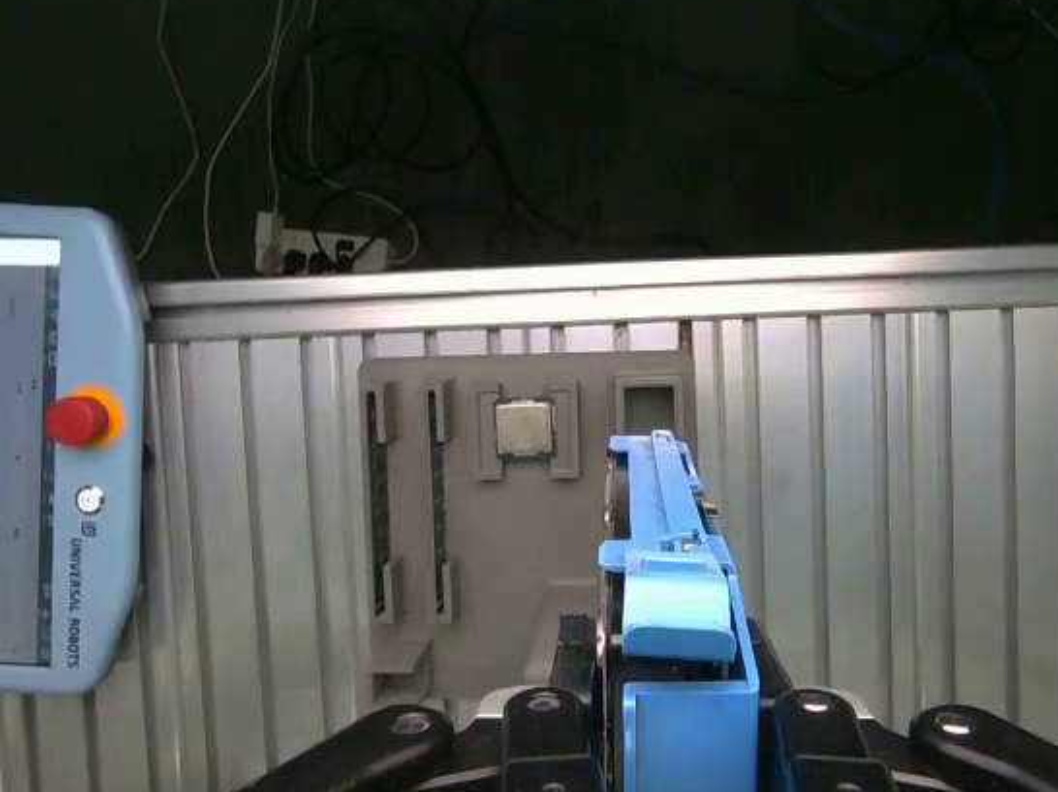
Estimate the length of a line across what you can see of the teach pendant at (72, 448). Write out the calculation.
Real span ≈ 29.5 cm
Endpoints: (72, 208), (72, 694)
Span in the image = 694 − 208 = 486 px
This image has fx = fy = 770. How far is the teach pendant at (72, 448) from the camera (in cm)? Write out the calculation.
Depth = focal length × real span / span in the image = 770 × 29.5 / 486 = 46.7 cm
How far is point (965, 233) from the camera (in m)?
1.312
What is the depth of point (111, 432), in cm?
45.4
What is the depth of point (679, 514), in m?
0.169
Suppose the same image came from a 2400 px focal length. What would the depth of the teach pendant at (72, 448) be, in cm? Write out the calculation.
Depth = focal length × real span / span in the image = 2400 × 29.5 / 486 = 145.7 cm
